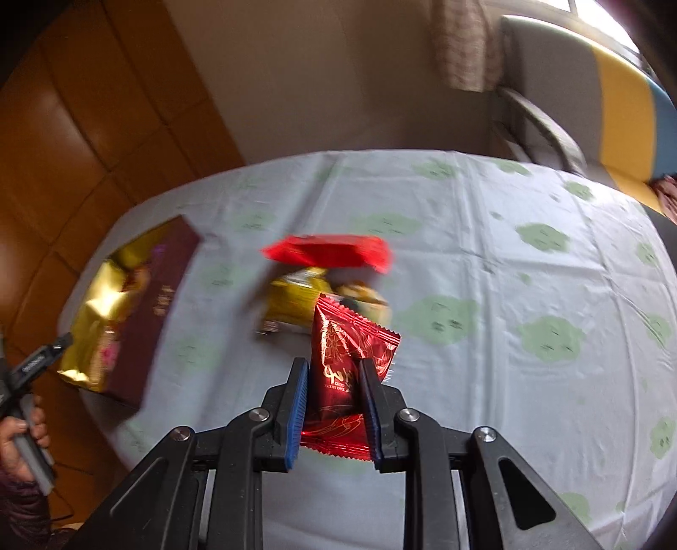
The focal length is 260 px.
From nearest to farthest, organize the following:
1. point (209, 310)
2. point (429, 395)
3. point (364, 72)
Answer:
point (429, 395)
point (209, 310)
point (364, 72)

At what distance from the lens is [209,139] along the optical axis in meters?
1.134

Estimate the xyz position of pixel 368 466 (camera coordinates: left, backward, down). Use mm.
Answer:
(-24, -147, 115)

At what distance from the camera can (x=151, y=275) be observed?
0.258 meters

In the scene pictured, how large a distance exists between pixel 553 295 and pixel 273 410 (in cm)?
24.5

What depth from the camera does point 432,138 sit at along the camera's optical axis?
3.406 ft

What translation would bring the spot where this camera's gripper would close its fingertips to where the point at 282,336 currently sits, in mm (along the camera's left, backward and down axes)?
(45, -94, -1)

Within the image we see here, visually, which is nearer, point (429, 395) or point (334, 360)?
point (334, 360)

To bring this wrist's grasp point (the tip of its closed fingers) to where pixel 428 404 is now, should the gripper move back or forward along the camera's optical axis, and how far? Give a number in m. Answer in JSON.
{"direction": "forward", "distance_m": 0.033}

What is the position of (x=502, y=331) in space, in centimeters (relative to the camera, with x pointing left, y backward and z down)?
(-13.6, -17.5, 2.9)

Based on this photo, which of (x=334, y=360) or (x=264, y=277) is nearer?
(x=334, y=360)

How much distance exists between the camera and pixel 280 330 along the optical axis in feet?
0.738

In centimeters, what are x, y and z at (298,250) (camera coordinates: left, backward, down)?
(3.1, -23.6, -4.1)

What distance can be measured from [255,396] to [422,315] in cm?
15.2

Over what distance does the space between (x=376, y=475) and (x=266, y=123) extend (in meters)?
1.553

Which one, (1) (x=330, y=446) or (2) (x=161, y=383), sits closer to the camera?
(1) (x=330, y=446)

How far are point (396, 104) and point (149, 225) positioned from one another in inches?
44.12

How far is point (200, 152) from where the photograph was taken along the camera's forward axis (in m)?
1.100

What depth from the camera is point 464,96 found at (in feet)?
2.572

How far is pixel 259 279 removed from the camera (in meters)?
0.272

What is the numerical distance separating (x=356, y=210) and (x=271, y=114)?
126.8 centimetres

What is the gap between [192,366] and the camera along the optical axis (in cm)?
23.1

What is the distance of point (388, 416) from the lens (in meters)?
0.078

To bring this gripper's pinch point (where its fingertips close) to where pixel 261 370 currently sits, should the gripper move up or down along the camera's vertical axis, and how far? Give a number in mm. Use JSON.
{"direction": "down", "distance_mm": 28}

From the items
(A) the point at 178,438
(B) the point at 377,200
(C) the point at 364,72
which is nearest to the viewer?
(A) the point at 178,438

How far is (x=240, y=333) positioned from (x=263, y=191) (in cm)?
25.1

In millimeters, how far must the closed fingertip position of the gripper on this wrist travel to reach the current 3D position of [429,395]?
84
